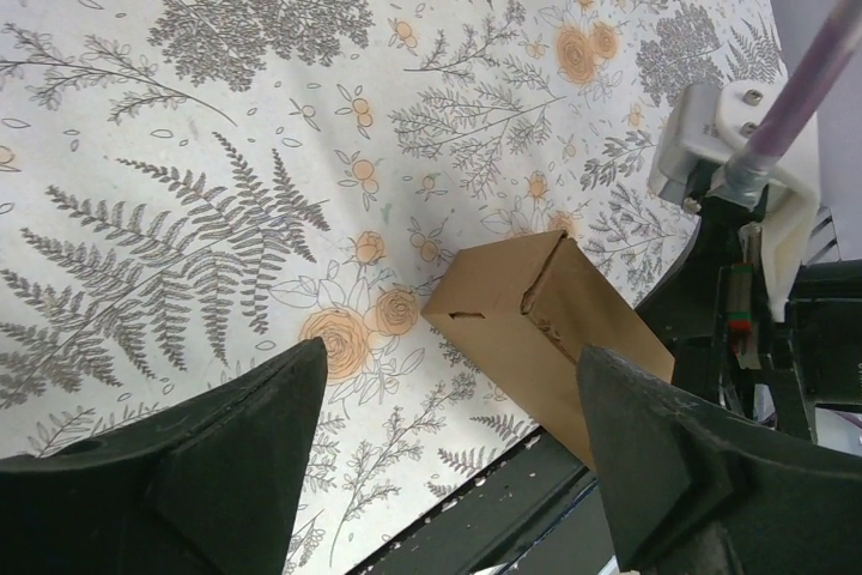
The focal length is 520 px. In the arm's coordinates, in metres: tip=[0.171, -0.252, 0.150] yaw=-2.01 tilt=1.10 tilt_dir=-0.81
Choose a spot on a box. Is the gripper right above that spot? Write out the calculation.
Box: at (526, 304)
Where the gripper would land: (298, 352)
Error right in the image ≈ 0.073 m
Error up in the image ≈ 0.022 m
Image right, in the arm's axes = (cos(yaw), sin(yaw)) = (cos(-2.01), sin(-2.01)) = (-0.425, -0.905)
Image up, in the arm's axes = (-sin(yaw), cos(yaw)) = (0.905, -0.425)
Move = error right * image right + error up * image up = 0.073 * (-0.425, -0.905) + 0.022 * (0.905, -0.425) = (-0.011, -0.075) m
New position = tip + move = (0.171, -0.252) + (-0.011, -0.075) = (0.160, -0.327) m
Length of the move = sqrt((-0.011)^2 + (-0.075)^2) = 0.076 m
Lined up (within 0.02 m)? 0.076 >= 0.02, so no
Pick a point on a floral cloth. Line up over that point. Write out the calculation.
Floral cloth: at (236, 162)
Where the gripper would land: (298, 352)
Error right in the image ≈ -0.035 m
Error up in the image ≈ 0.093 m
Image right, in the arm's axes = (cos(yaw), sin(yaw)) = (cos(-2.01), sin(-2.01)) = (-0.425, -0.905)
Image up, in the arm's axes = (-sin(yaw), cos(yaw)) = (0.905, -0.425)
Move = error right * image right + error up * image up = -0.035 * (-0.425, -0.905) + 0.093 * (0.905, -0.425) = (0.099, -0.008) m
New position = tip + move = (0.171, -0.252) + (0.099, -0.008) = (0.270, -0.260) m
Length of the move = sqrt(0.099^2 + (-0.008)^2) = 0.099 m
Lined up before the move (within 0.02 m)? 0.099 >= 0.02, so no
